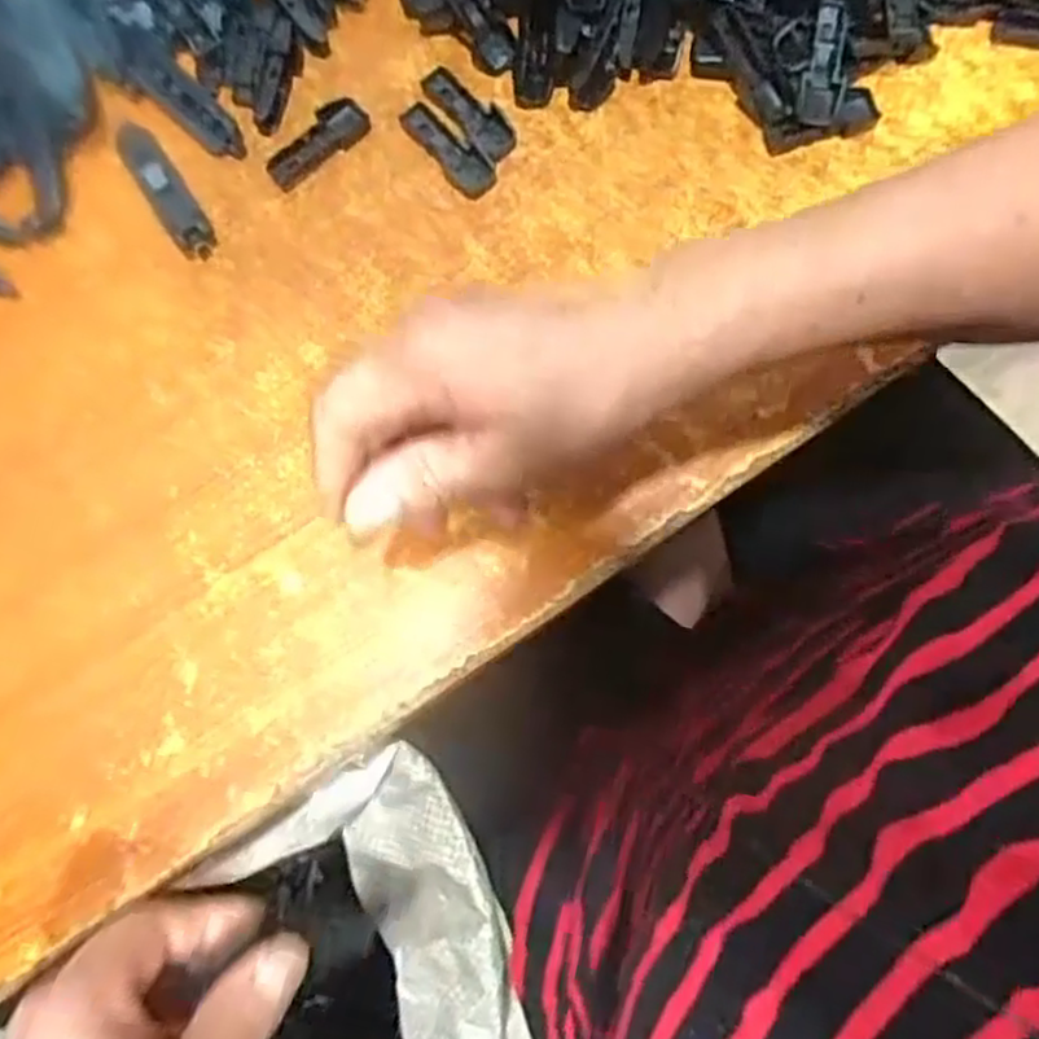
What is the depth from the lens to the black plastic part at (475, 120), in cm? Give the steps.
Edge pixels: (431, 73), (510, 152)
Physical size parallel to the image plane: about 5.1 cm
Apparent size = sqrt((510 - 431)^2 + (152 - 73)^2) = 112 px
Focal length: about 930 px
Depth = focal length * physical size / apparent size = 930 * 5.1 / 112 = 42.3 cm
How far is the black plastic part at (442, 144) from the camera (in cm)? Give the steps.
Edge pixels: (406, 110), (488, 191)
Physical size parallel to the image plane: about 5.1 cm
Apparent size = sqrt((488 - 406)^2 + (191 - 110)^2) = 115 px
Depth = focal length * physical size / apparent size = 930 * 5.1 / 115 = 41.2 cm
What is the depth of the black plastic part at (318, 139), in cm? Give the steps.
Edge pixels: (269, 175), (363, 109)
Physical size parallel to the image plane: about 5.1 cm
Apparent size = sqrt((363 - 269)^2 + (175 - 109)^2) = 115 px
Depth = focal length * physical size / apparent size = 930 * 5.1 / 115 = 41.2 cm
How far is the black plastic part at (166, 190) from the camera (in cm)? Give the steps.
Edge pixels: (123, 124), (207, 256)
Physical size parallel to the image plane: about 6.9 cm
Apparent size = sqrt((207 - 123)^2 + (256 - 124)^2) = 156 px
Depth = focal length * physical size / apparent size = 930 * 6.9 / 156 = 41.1 cm
